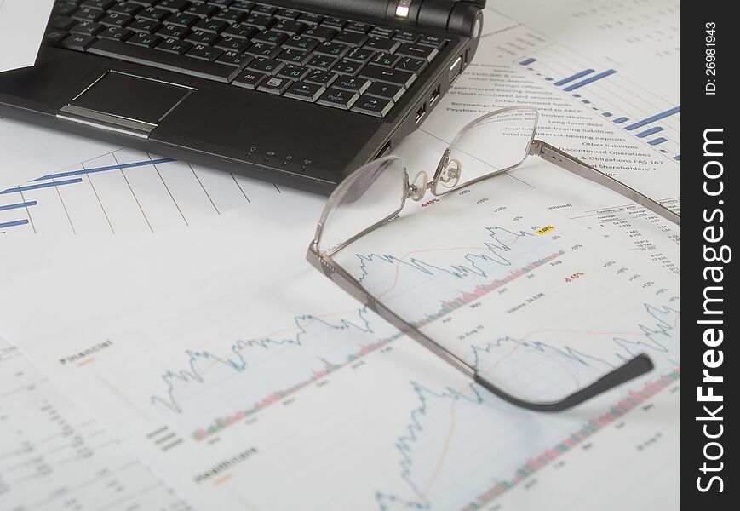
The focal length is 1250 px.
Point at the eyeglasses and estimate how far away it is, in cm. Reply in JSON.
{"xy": [422, 275], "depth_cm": 43.6}
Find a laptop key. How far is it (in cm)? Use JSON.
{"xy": [163, 60], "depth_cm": 51.1}
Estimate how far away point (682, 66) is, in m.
0.577
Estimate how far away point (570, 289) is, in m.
0.429
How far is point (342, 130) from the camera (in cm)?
47.1
